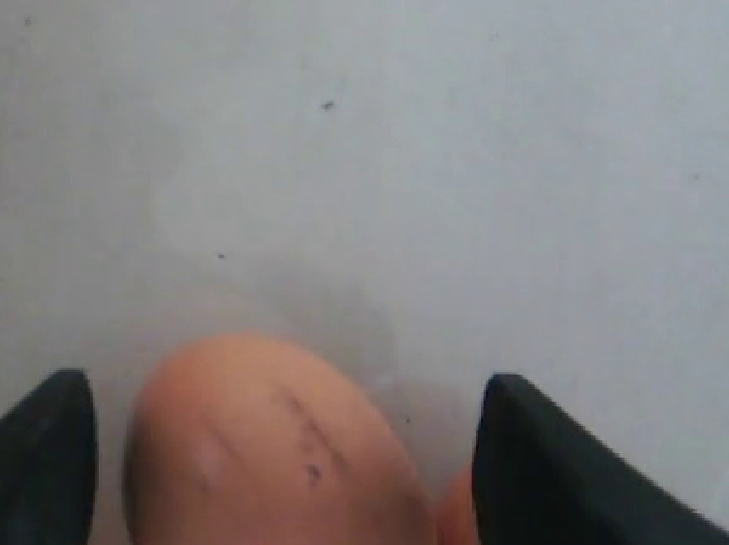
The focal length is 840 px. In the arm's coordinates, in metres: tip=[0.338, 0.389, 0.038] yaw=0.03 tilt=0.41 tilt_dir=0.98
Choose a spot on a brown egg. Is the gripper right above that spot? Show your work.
Brown egg: at (272, 489)
Going straight down, the gripper lands at: (291, 432)
Offset right in the picture ≈ -0.005 m
Offset up in the picture ≈ -0.004 m
Picture right, in the arm's axes = (cos(yaw), sin(yaw)) = (cos(0.03), sin(0.03)) = (1.000, 0.030)
Picture up, in the arm's axes = (-sin(yaw), cos(yaw)) = (-0.030, 1.000)
Move = offset right × picture right + offset up × picture up = -0.005 × (1.000, 0.030) + (-0.004) × (-0.030, 1.000) = (-0.005, -0.004) m
Target = tip + move = (0.338, 0.389) + (-0.005, -0.004) = (0.333, 0.385) m
Length of the move = √((-0.005)² + (-0.004)²) = 0.006 m
Lined up (within 0.02 m)? 0.006 < 0.02, so yes
